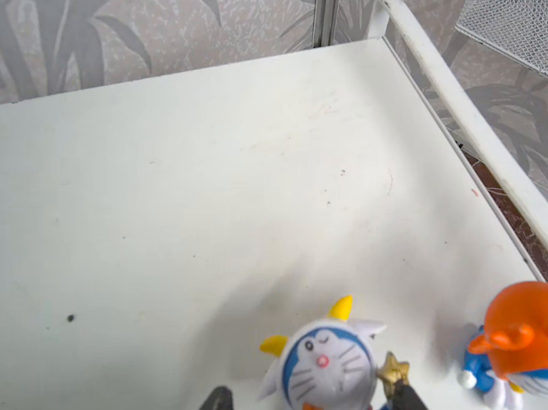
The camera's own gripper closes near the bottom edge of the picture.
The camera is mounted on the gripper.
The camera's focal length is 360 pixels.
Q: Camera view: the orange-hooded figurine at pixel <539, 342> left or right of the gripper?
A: right
